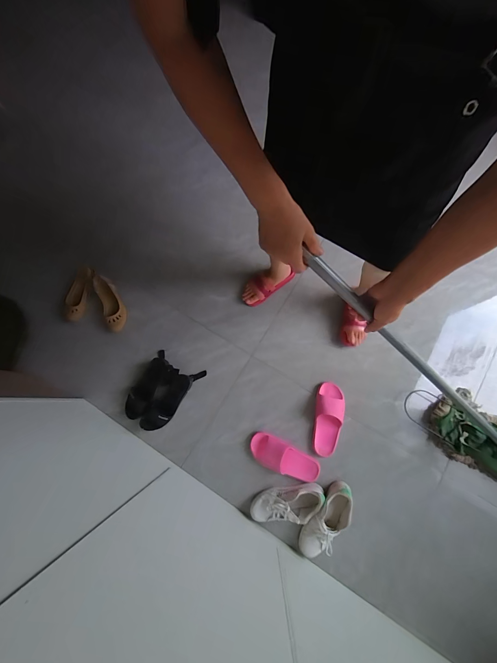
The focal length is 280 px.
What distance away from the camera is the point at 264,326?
1115 millimetres

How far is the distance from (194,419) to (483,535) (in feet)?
3.551

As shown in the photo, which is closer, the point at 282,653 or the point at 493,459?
the point at 282,653

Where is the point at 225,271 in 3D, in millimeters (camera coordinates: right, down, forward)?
(-94, -251, 1153)

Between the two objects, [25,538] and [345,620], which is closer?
[25,538]

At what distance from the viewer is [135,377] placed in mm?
1040

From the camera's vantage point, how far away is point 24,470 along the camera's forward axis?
0.749 m

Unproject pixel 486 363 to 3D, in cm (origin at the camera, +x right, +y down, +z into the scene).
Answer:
(90.5, 12.0, 105.1)

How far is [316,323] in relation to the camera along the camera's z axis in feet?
3.651

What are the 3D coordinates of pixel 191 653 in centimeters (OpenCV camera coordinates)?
(-14.9, 84.5, 72.5)

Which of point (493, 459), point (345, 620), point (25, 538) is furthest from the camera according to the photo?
point (493, 459)

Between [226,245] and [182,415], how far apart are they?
2.352ft

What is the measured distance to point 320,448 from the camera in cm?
97.9

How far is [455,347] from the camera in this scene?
3.681 ft

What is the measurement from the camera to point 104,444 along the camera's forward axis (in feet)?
3.044

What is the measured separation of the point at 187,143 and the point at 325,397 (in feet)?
4.577

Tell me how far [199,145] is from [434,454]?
1672 millimetres

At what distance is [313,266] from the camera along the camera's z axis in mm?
499

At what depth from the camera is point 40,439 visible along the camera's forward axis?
813mm

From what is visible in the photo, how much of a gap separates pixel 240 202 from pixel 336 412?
970 millimetres

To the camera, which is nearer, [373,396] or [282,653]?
[282,653]

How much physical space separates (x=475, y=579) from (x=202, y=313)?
131.6 cm

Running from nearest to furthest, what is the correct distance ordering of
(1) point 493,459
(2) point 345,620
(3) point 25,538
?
(3) point 25,538, (2) point 345,620, (1) point 493,459
